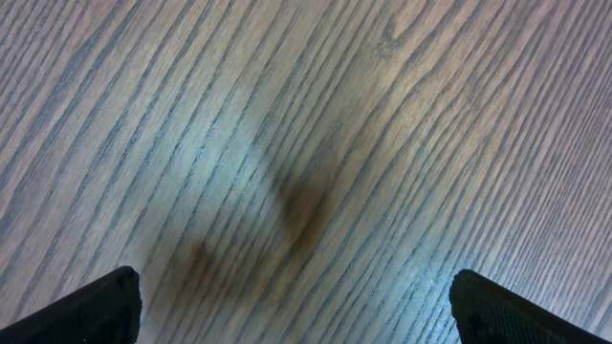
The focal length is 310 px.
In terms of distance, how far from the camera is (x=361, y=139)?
15.0cm

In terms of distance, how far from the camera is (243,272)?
145 millimetres

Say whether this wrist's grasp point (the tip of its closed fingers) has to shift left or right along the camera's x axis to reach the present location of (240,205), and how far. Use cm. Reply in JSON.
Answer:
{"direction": "left", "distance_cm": 2.9}

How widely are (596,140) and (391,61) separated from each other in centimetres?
11.6

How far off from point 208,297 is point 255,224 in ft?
0.132

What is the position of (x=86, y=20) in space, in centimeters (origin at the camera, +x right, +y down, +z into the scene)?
(-9.9, -6.8, 14.0)

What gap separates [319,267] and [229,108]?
8.6cm

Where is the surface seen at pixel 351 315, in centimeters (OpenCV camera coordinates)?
(2.3, 7.0, 14.9)

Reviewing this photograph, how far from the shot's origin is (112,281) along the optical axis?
0.264 ft

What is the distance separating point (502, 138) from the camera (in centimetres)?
15.6

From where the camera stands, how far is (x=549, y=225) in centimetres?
15.8

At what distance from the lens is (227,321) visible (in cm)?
14.4

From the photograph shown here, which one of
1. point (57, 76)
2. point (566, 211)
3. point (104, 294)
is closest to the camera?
point (104, 294)

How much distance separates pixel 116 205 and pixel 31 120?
53mm

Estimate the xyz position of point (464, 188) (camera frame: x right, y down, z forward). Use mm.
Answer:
(80, 9, 154)

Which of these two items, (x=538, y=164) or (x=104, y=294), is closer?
(x=104, y=294)

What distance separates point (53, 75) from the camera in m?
0.138

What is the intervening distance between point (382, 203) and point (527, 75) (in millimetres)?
100

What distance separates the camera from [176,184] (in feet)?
0.467

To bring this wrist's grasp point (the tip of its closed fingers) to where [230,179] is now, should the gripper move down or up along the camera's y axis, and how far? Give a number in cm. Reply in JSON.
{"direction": "up", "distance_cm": 3.1}

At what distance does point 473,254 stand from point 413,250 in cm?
3.2

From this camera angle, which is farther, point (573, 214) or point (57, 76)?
point (573, 214)

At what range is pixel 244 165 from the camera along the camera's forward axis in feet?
0.476

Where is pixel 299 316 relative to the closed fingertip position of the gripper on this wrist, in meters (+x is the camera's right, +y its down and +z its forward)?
(-0.001, 0.034, 0.052)

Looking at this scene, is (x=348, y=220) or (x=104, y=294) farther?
(x=348, y=220)

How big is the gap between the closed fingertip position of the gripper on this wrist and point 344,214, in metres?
0.059

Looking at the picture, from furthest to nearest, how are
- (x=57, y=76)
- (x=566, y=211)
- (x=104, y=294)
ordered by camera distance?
(x=566, y=211), (x=57, y=76), (x=104, y=294)
